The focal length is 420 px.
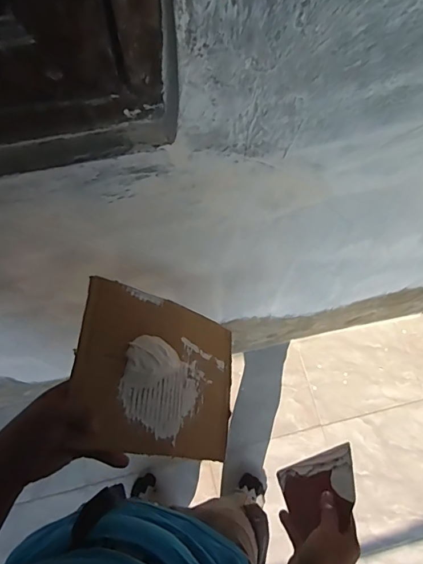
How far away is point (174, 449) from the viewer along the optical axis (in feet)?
1.618

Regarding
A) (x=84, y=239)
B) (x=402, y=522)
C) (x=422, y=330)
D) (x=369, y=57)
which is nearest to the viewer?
(x=369, y=57)

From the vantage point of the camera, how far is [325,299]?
1057 mm

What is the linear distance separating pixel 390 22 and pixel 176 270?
438 millimetres

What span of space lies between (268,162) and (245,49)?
0.151m

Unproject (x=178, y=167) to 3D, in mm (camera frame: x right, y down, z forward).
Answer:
(-34, -119, 435)

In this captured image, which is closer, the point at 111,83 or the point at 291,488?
the point at 111,83

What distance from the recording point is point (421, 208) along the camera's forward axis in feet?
2.165

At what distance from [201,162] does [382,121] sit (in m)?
0.195

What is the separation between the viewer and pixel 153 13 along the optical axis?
313 millimetres

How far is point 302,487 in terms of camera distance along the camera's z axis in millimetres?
601

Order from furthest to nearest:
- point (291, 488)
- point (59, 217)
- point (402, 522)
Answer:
point (402, 522) > point (291, 488) > point (59, 217)

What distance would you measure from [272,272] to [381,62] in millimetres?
469

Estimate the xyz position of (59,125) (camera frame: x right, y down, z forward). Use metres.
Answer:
(-0.141, -0.145, 0.391)

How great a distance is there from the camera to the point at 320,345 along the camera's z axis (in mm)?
1512

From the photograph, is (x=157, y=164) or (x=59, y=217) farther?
(x=59, y=217)

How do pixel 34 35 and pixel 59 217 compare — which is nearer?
pixel 34 35

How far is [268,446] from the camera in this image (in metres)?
1.371

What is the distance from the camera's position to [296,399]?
1.436m

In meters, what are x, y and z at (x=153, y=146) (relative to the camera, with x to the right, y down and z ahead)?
(-0.055, -0.129, 0.401)

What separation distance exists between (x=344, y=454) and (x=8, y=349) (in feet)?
2.291

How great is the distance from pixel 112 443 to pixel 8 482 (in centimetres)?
10.3

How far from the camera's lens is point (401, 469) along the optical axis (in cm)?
134.4
